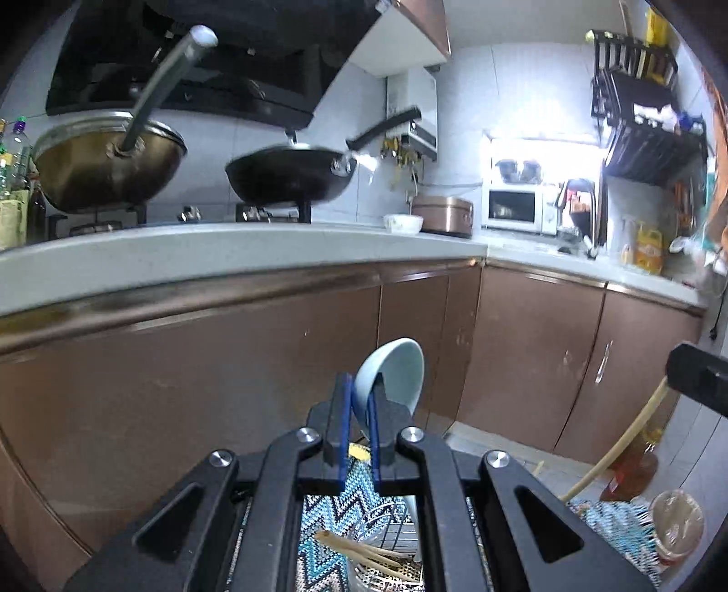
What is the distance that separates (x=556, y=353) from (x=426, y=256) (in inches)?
24.55

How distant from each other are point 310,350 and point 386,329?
17.5cm

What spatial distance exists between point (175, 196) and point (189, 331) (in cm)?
62.3

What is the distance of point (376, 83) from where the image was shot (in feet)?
3.497

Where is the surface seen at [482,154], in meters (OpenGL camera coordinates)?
(0.680, 0.843, -1.276)

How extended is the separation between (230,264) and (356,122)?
1139mm

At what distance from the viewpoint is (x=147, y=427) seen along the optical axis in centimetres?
19.3

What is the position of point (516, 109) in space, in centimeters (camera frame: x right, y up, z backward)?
(86.7, 109.3, -107.7)

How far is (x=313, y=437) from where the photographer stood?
3.03 inches

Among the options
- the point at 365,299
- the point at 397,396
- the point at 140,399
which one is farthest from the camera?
the point at 365,299

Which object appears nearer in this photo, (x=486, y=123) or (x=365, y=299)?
(x=365, y=299)

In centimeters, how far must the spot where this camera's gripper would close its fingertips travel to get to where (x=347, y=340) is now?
27.7

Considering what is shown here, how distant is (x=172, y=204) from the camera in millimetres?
612

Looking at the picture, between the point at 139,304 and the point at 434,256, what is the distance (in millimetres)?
520

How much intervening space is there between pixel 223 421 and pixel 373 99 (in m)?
1.422

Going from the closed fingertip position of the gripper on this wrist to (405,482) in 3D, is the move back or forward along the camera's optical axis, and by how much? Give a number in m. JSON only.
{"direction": "back", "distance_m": 0.067}

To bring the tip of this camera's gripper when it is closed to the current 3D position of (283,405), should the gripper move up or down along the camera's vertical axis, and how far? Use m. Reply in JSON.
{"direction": "down", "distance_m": 0.091}

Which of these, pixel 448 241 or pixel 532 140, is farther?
pixel 532 140

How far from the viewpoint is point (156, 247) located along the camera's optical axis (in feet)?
0.598

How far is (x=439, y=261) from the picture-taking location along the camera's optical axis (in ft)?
1.994

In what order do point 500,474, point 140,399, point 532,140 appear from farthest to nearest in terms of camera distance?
point 532,140, point 140,399, point 500,474

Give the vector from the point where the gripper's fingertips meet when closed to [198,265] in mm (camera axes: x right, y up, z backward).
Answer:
(-144, 71, -87)

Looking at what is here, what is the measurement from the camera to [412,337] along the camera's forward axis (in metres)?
0.569

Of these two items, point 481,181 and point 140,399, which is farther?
point 481,181

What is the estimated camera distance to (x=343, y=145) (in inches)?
40.89

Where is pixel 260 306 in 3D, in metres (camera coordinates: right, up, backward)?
(-0.106, 0.000, -0.283)

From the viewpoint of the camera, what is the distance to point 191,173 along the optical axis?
2.052 ft
